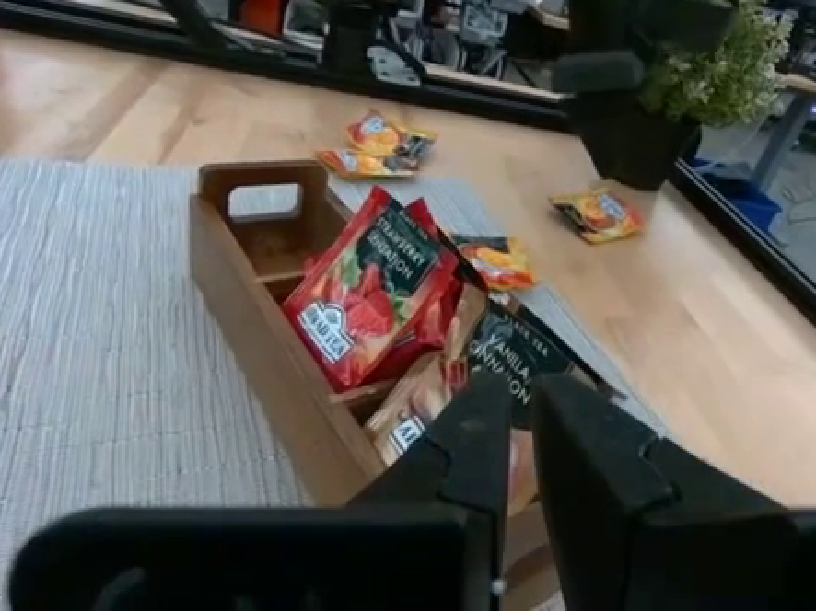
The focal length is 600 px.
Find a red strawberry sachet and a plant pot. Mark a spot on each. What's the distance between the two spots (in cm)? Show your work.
Red strawberry sachet: pixel (358, 304), depth ~ 24.2 cm
Plant pot: pixel (636, 142), depth ~ 59.0 cm
Offset across the image ~ 25.8 cm
Depth offset = 59.0 - 24.2 = 34.8 cm
Total distance = sqrt(offset across the image**2 + depth offset**2) = sqrt(25.8**2 + 34.8**2) = 43.3 cm
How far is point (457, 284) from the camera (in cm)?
22.8
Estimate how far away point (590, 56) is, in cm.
38.0
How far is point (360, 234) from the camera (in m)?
0.257
